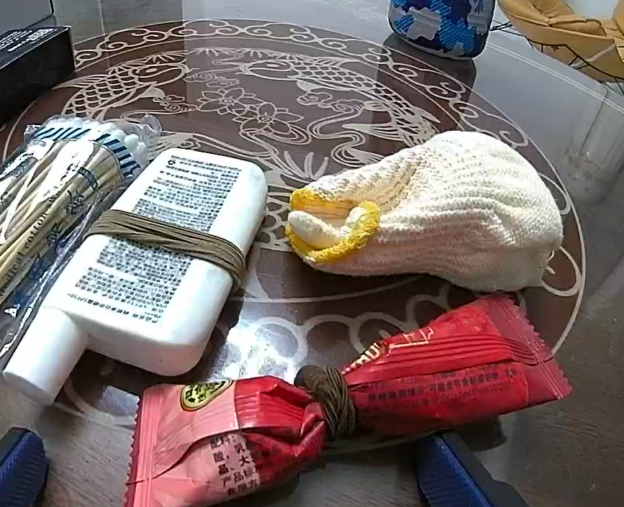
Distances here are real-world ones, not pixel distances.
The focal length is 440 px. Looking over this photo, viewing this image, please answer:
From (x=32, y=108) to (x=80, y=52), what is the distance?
0.090 meters

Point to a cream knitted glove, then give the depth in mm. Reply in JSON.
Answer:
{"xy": [430, 209], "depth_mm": 135}

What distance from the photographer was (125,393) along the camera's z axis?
0.114 meters

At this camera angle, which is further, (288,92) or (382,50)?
(382,50)

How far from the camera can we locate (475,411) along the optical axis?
0.106 m

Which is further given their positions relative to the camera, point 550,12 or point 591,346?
point 550,12

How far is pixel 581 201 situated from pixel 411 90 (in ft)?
0.414

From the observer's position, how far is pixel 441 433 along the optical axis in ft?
0.354

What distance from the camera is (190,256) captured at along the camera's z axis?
5.01 inches

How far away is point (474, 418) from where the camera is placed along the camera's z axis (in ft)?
0.349

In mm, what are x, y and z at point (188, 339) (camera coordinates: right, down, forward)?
(-32, 23, 111)

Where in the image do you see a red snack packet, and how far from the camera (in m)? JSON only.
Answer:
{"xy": [437, 374], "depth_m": 0.107}

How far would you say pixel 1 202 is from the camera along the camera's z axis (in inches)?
5.18

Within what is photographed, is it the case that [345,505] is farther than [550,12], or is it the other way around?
[550,12]

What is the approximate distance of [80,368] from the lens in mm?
116

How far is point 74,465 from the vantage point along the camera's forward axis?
0.315ft

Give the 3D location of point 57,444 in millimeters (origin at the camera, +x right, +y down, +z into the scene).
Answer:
(-69, 52, 99)

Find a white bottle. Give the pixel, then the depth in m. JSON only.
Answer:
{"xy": [149, 265], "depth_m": 0.122}

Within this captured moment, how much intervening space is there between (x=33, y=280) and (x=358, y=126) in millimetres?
172

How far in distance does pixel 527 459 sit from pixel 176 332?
0.372 ft
